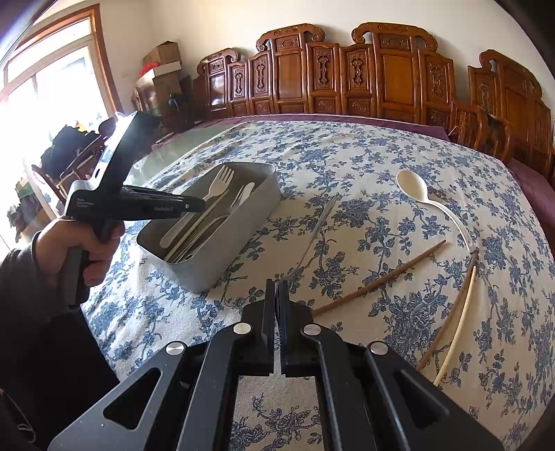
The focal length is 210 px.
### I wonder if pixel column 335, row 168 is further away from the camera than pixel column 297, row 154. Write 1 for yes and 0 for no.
0

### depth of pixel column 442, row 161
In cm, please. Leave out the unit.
36.0

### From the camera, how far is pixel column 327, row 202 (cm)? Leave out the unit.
31.1

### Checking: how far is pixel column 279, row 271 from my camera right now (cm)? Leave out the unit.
23.5

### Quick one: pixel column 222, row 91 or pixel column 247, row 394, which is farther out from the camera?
pixel column 222, row 91

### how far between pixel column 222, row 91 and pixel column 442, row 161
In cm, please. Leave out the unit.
176.3

